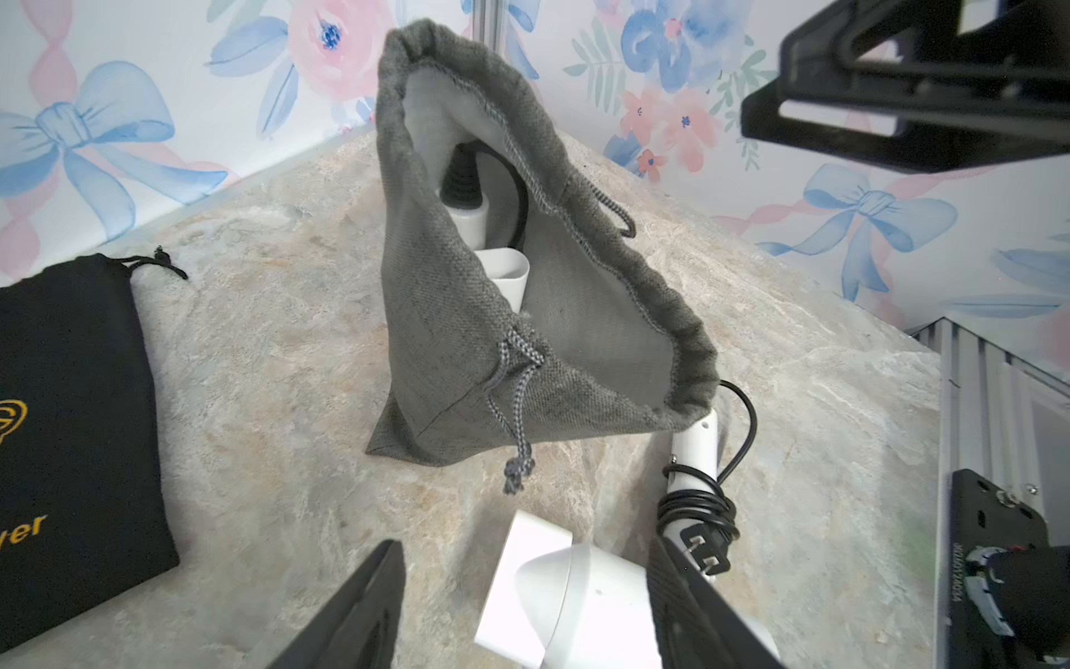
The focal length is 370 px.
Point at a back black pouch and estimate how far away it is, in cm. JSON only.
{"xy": [87, 542], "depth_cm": 22.2}
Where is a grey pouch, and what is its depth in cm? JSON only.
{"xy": [521, 356], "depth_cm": 12.7}
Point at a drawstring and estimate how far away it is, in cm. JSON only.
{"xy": [161, 258], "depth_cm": 33.1}
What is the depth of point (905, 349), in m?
0.428
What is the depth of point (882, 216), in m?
0.440
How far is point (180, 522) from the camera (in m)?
0.241
